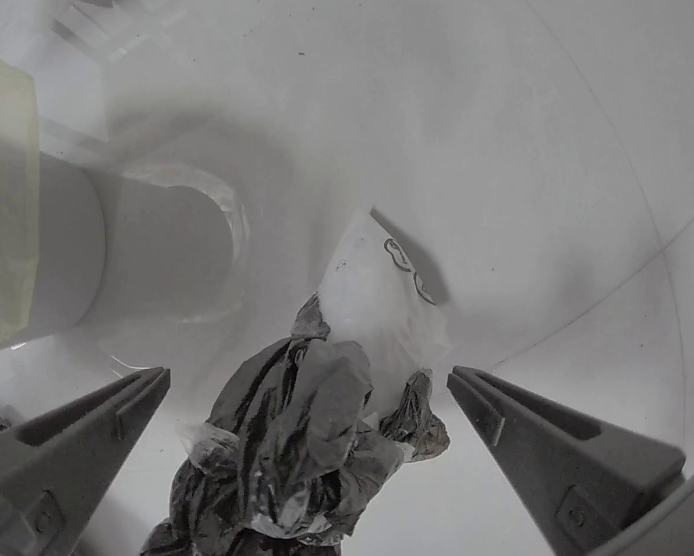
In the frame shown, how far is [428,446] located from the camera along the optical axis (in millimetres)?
151

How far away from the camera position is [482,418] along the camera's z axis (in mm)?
86

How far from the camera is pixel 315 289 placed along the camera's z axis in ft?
0.734

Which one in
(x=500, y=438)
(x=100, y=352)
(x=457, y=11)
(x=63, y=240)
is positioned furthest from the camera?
(x=100, y=352)

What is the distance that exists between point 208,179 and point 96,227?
0.121 metres

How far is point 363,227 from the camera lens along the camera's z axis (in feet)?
0.638

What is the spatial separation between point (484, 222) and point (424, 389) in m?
0.132

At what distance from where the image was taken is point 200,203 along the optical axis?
0.730 ft

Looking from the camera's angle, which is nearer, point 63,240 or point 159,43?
point 63,240

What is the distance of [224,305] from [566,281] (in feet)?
0.887

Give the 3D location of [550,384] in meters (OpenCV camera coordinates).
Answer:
(0.166, 0.090, 0.224)

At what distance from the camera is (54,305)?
0.596 ft

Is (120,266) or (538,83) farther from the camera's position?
(120,266)

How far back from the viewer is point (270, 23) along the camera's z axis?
0.206m

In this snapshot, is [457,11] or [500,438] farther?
[457,11]

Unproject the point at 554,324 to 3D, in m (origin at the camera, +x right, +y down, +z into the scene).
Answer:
(0.164, 0.041, 0.220)

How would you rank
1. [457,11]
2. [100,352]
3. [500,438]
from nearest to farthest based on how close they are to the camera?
[500,438]
[457,11]
[100,352]

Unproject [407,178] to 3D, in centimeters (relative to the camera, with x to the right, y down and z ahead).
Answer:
(4.6, -7.2, 21.5)

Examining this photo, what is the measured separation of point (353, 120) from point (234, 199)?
0.113m

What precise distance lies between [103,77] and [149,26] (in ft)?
0.253

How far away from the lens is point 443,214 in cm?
21.6

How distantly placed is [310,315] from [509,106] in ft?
0.726

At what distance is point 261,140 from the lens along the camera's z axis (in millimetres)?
216
